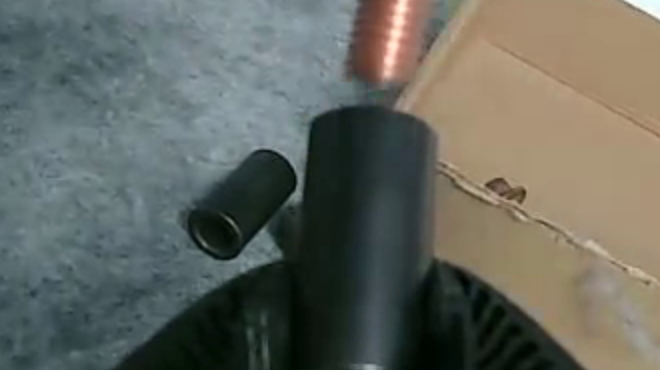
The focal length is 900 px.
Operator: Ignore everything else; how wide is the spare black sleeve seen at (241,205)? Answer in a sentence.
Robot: For the spare black sleeve seen at (241,205), the width is 1.9 cm.
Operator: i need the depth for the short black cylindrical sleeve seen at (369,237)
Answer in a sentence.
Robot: Looking through the camera, the short black cylindrical sleeve seen at (369,237) is about 12.6 cm away.
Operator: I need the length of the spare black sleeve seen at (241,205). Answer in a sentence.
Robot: At full length, the spare black sleeve seen at (241,205) measures close to 3.7 cm.
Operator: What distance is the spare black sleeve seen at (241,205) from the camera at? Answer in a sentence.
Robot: The spare black sleeve seen at (241,205) has a depth from the camera of 25.6 cm.
